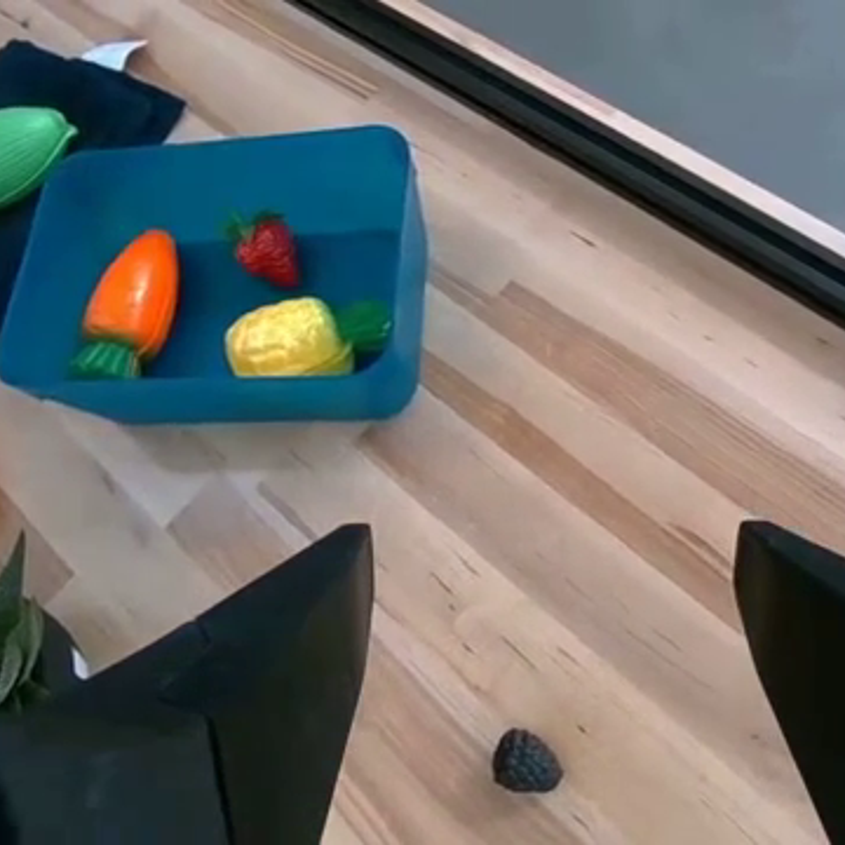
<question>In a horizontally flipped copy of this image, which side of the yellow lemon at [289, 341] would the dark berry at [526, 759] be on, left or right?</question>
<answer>left</answer>
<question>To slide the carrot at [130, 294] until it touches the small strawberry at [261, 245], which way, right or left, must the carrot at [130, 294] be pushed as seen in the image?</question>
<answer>right</answer>
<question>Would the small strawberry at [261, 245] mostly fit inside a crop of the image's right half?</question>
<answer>no</answer>
